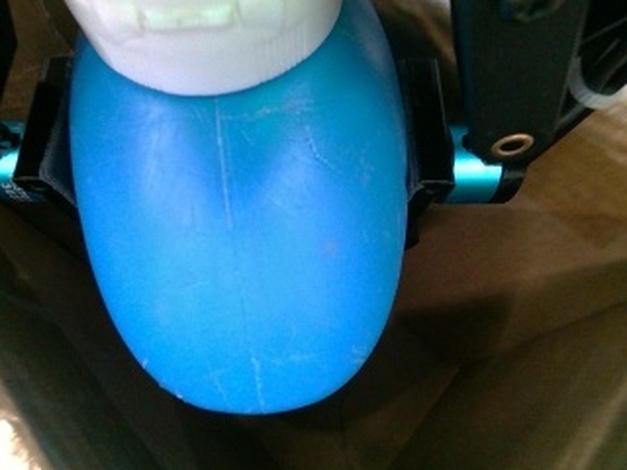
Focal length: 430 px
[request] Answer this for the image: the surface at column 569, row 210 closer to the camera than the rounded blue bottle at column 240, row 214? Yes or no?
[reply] no
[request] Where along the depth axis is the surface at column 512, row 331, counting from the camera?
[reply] Roughly 14.2 cm.
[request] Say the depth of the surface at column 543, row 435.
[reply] Close to 8.2 cm.
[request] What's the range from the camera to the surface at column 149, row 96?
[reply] I'd estimate 6.2 cm.
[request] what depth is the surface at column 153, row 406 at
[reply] Depth: 10.7 cm.
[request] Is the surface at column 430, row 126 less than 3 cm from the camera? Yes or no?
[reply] no
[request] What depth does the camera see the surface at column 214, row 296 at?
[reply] 7.1 cm or so.
